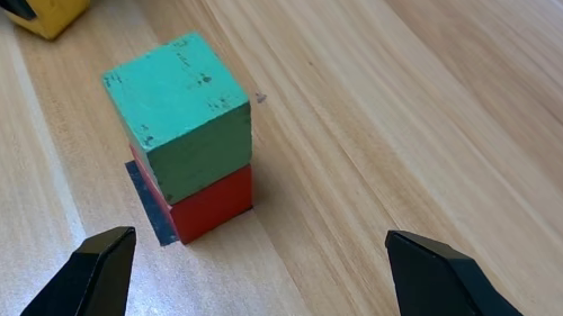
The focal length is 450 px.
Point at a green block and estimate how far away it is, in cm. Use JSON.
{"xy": [189, 109], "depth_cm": 15.0}
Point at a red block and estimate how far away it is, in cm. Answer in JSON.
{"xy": [214, 202], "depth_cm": 19.5}
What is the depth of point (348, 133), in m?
0.234
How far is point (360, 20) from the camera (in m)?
0.269
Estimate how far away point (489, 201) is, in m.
0.213
